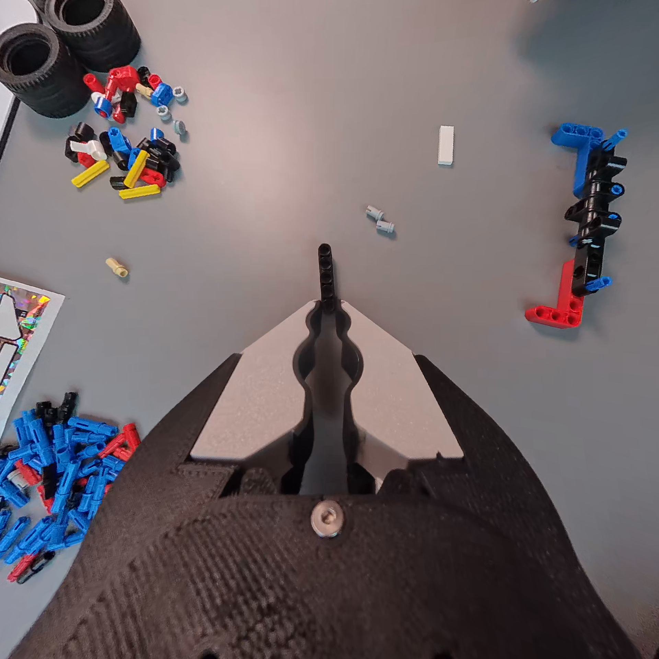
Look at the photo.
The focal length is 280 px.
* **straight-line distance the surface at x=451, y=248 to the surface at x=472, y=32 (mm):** 151
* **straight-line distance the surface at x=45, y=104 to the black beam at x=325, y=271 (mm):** 201
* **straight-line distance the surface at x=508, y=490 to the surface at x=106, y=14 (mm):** 294
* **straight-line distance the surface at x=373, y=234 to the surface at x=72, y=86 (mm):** 205
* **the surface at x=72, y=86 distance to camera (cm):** 17
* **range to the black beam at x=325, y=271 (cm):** 15
